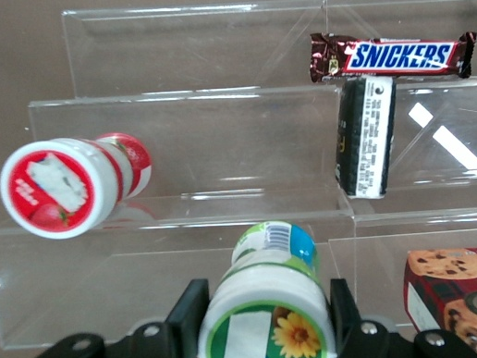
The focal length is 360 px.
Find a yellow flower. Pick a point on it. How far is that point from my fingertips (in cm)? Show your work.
Where the fingertips would meet: at (270, 293), depth ≈ 15.5 cm
Yellow flower: at (295, 334), depth ≈ 13.2 cm
Forward = object depth − fingertip depth = 13.2 − 15.5 = -2.3 cm
Right of the fingertips ≈ 1.1 cm
Down from the fingertips ≈ 0.8 cm
Distance = √(forward² + right² + down²) = √((-2.3)² + 1.1² + 0.8²) = 2.7 cm
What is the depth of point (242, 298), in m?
0.132
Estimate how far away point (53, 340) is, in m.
0.250
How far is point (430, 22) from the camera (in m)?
0.342
